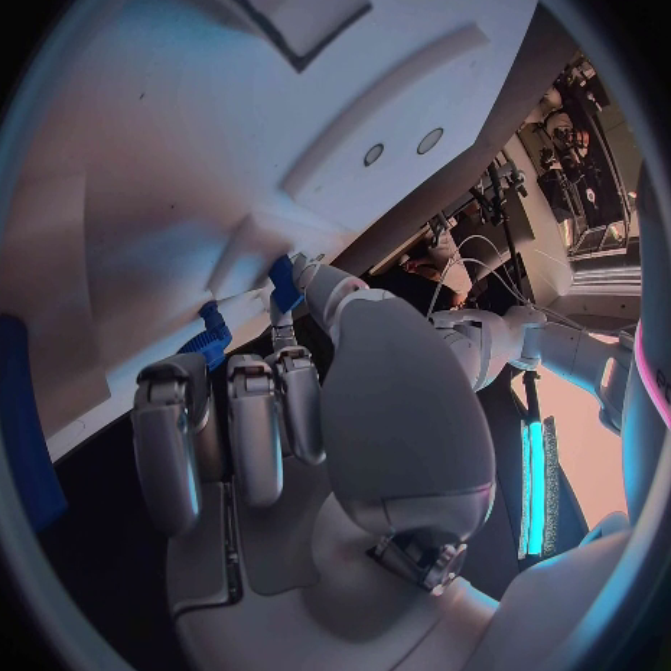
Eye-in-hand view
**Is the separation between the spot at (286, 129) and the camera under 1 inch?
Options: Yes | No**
No

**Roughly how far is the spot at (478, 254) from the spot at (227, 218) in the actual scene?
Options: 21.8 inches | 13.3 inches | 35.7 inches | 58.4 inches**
58.4 inches

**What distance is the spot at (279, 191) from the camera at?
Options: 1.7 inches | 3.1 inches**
3.1 inches

